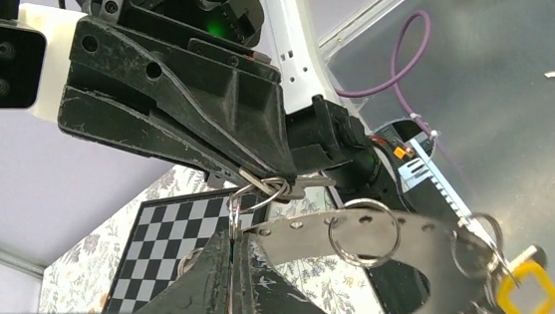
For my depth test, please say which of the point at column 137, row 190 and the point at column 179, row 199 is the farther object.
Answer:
point at column 137, row 190
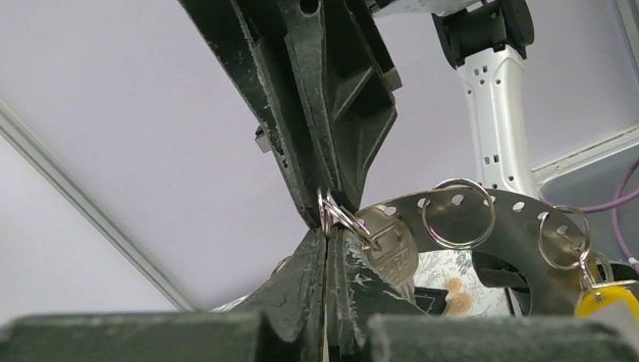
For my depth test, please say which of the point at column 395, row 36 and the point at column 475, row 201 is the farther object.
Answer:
point at column 395, row 36
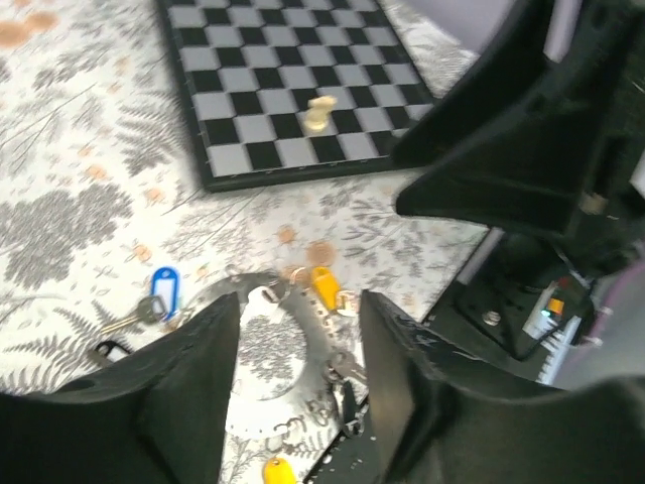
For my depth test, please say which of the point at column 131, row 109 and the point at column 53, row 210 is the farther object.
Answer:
point at column 131, row 109
